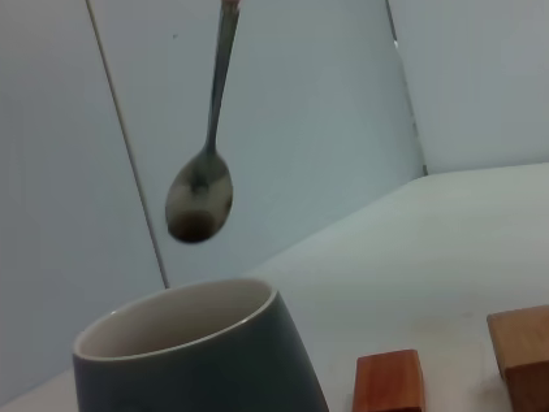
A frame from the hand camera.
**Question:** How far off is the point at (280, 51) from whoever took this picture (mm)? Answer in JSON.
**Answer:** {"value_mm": 730}

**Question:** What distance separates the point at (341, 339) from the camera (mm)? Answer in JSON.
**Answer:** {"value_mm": 481}

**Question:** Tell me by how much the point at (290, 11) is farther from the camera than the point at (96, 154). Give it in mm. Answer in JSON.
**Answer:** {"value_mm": 167}

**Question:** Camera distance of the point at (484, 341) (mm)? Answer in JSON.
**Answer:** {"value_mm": 427}

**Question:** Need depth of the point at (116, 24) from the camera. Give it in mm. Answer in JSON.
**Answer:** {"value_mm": 591}

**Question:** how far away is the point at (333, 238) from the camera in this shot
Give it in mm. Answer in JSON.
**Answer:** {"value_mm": 734}

